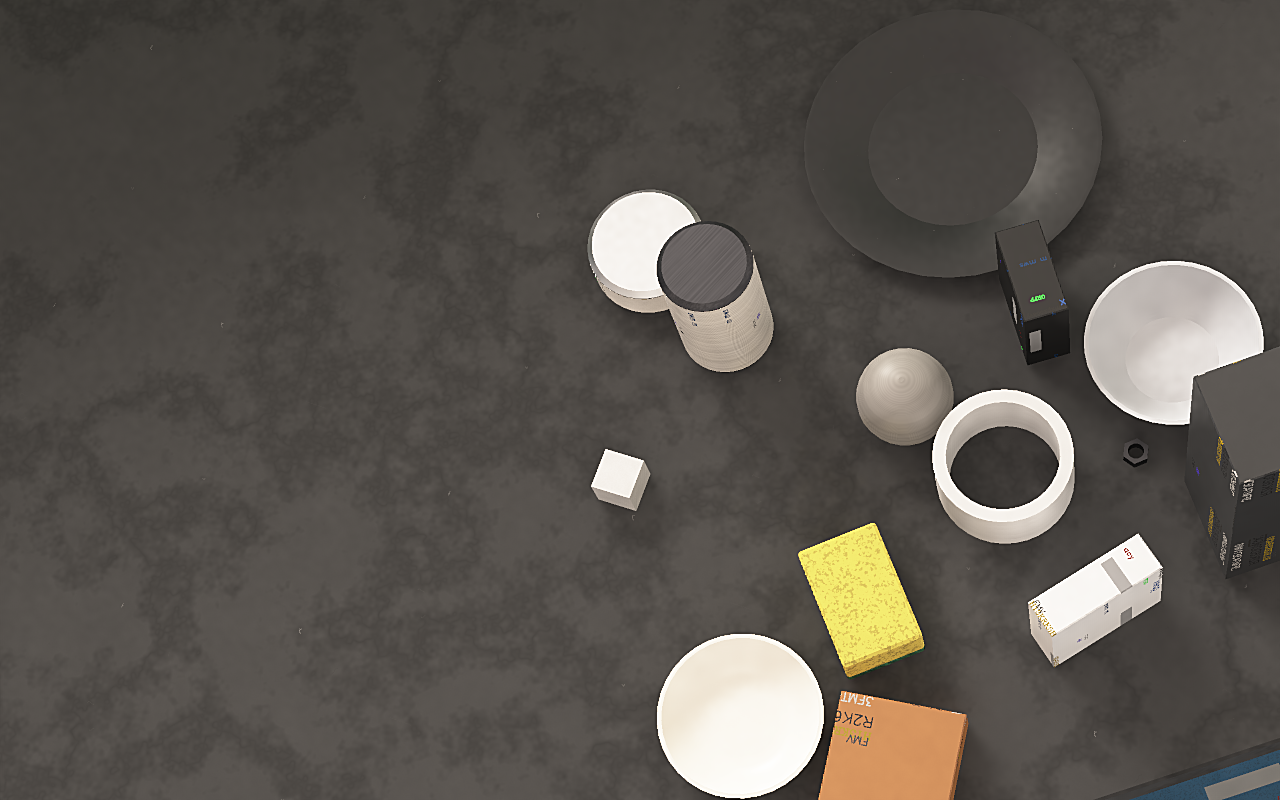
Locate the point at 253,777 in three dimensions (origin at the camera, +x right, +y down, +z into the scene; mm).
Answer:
(-267, 261, 1801)

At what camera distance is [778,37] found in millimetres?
1935

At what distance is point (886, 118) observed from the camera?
189.3 centimetres

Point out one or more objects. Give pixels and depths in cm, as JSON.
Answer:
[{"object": "bowl", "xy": [740, 716], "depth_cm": 175.5}, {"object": "nut", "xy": [1139, 445], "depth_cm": 177.3}]

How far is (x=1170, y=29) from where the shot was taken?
188.5cm

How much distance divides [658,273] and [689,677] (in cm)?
27.3

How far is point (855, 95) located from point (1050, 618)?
440mm

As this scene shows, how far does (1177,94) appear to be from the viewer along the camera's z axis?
6.122ft

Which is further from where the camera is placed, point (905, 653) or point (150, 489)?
point (150, 489)

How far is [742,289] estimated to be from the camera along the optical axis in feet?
5.705

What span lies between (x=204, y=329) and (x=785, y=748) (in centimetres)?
54.1

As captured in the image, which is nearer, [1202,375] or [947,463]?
[1202,375]

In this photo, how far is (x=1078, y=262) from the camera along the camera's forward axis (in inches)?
72.18

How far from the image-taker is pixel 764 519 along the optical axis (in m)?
1.805

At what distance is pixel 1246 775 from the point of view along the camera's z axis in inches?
93.76

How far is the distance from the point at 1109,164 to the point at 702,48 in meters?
0.315

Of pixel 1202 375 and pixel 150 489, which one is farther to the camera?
pixel 150 489

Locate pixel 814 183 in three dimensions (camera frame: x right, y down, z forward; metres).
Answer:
(0.125, -0.155, 1.871)
